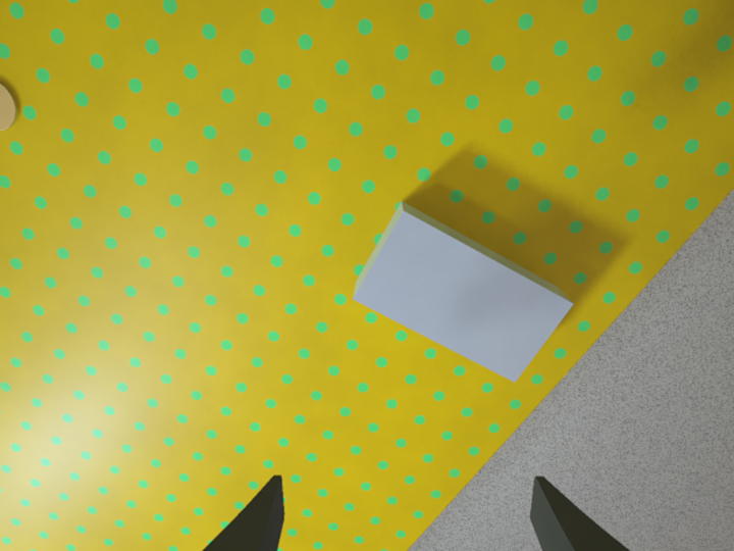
Does the block at <460, 293> fall at a range of less than 47 cm from the camera? (yes/no)
yes

How far into the scene is the spot at pixel <666, 359>, counting from the camera? I need it in centimeters. Roughly is fine. Leave out the unit.
97

What is the depth value of the spot at pixel <28, 300>? I need it in centimeters. Roughly is fine. Leave out the unit.
25

How far away from the viewer does the spot at pixel <461, 313> sit? I need it in centimeters. Roughly is fine. Leave out the unit.
22

How far away from the viewer does the spot at pixel <145, 313> sit? I need it in centimeters. Roughly is fine. Leave out the unit.
25

